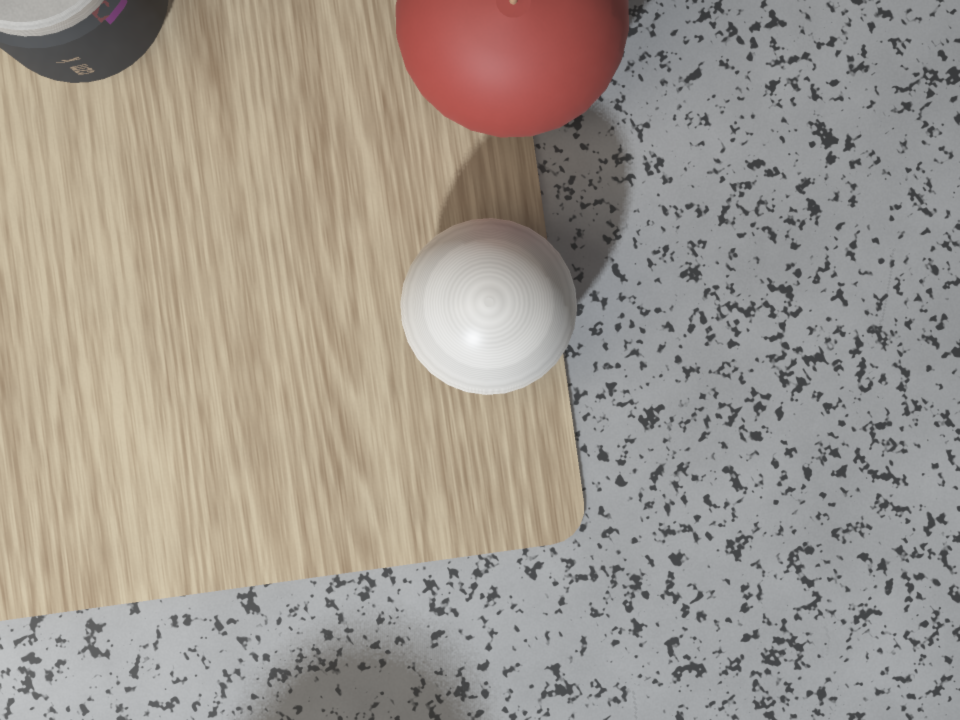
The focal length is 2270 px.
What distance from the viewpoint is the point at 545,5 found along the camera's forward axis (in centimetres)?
69.2

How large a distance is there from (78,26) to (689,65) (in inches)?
8.17

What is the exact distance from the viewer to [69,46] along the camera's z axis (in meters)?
0.689

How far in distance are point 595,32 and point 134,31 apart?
147 millimetres

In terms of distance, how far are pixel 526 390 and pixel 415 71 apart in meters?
0.115

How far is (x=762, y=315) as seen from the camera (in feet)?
2.493

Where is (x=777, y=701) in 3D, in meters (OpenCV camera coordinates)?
(0.099, 0.114, 0.757)

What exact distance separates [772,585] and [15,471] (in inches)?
10.06

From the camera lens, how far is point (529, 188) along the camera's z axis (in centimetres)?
75.9

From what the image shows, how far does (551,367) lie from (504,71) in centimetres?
9.7

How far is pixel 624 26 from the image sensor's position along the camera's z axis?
2.342 ft

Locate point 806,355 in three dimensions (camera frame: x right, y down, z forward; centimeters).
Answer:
(10.9, -0.2, 75.9)

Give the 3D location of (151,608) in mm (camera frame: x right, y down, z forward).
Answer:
(-110, 83, 758)

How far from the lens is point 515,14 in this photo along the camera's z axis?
691mm

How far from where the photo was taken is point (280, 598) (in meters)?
0.758

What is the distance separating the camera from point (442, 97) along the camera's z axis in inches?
28.01

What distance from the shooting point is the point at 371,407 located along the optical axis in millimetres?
757

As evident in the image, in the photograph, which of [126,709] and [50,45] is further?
[126,709]

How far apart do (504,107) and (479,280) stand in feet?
0.178
